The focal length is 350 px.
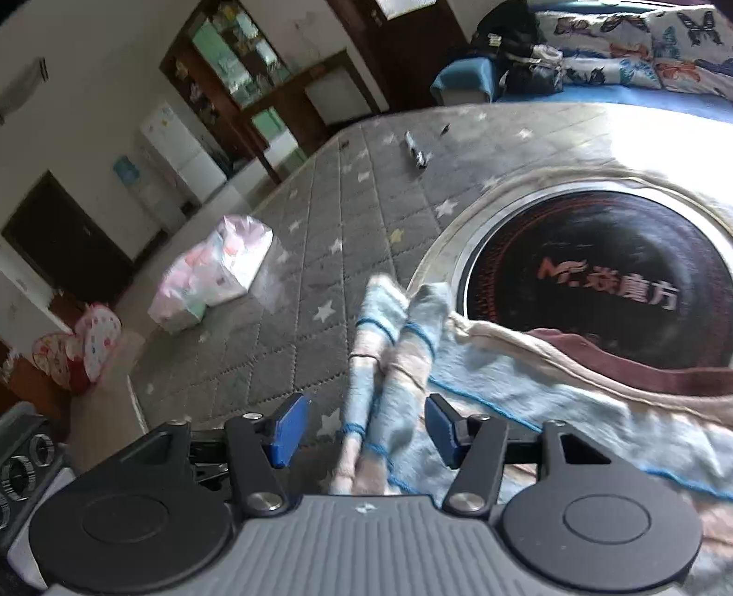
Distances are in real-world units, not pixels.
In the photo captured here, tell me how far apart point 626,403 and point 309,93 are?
3.291 m

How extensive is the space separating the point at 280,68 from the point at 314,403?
314.4 centimetres

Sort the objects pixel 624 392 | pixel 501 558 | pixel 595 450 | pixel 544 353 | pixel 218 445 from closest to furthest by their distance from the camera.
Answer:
pixel 501 558
pixel 595 450
pixel 218 445
pixel 624 392
pixel 544 353

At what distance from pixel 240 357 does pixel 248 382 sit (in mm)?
41

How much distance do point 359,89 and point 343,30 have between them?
55.0 centimetres

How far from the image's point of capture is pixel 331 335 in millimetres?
300

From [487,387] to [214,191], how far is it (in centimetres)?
470.8

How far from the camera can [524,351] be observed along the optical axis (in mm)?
191

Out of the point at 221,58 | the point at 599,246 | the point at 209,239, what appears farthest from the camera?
the point at 221,58

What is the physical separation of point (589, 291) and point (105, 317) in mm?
3392

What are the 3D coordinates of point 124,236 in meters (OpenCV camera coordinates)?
(-3.276, -0.886, 3.777)

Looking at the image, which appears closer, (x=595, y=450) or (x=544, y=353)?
(x=595, y=450)

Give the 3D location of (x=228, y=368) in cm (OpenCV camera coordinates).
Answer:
(-14.9, 7.4, 34.3)

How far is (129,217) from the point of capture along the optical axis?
148.64 inches

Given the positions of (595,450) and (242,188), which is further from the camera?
(242,188)

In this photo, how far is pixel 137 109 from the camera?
133.84 inches

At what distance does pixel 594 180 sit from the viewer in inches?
10.68

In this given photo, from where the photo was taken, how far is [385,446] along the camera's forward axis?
0.524 ft

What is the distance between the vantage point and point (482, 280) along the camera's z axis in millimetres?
264

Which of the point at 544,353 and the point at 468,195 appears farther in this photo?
the point at 468,195

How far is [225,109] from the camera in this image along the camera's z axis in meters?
3.794

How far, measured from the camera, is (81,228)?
3.288 meters

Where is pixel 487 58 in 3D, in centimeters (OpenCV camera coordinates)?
(51.2, -102.8, 113.8)
